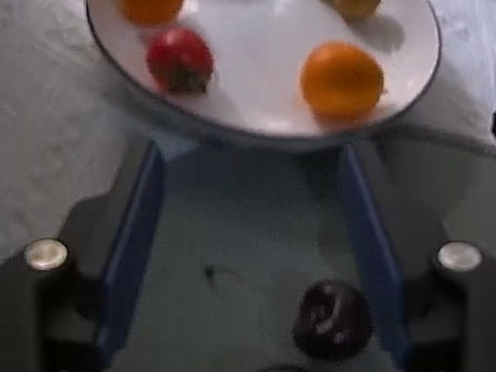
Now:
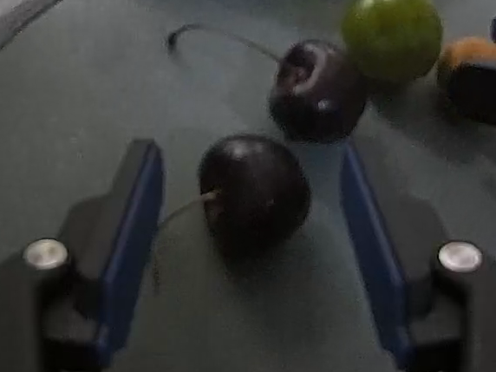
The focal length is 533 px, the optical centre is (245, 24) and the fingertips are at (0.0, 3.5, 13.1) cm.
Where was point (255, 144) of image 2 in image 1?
out of view
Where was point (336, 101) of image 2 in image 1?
[350, 329]
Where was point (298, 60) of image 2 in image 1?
[318, 299]
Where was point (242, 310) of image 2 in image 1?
out of view
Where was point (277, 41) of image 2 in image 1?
[299, 273]
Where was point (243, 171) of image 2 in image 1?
out of view
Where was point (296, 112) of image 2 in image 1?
[318, 344]
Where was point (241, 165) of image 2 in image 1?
out of view
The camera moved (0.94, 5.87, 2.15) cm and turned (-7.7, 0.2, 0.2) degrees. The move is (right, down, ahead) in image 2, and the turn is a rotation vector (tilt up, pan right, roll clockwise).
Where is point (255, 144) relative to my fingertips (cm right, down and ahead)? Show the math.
Same point in image 1: out of view, so can't triangulate
Estimated depth ≈ 12.6 cm
Right of the camera = (x - centre x) · depth / focal length = (255 - 245) · 12.6 / 533 = 0.2 cm
Down from the camera = (y - centre y) · depth / focal length = (144 - 24) · 12.6 / 533 = 2.8 cm
Offset = (right, down, depth) - fingertips = (0.2, 2.8, 12.6) - (0.0, 3.5, 13.1) = (0.2, -0.7, -0.5) cm
Between the fingers? yes
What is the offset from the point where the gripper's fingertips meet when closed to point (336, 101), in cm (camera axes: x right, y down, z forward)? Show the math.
Same point in image 1: (350, 329)
Lens distortion: too large to triangulate
Estimated depth ≈ 13.7 cm
Right of the camera = (x - centre x) · depth / focal length = (336 - 245) · 13.7 / 533 = 2.3 cm
Down from the camera = (y - centre y) · depth / focal length = (101 - 24) · 13.7 / 533 = 2.0 cm
Offset = (right, down, depth) - fingertips = (2.3, 2.0, 13.7) - (0.0, 3.5, 13.1) = (2.3, -1.5, 0.6) cm
Between the fingers? maybe
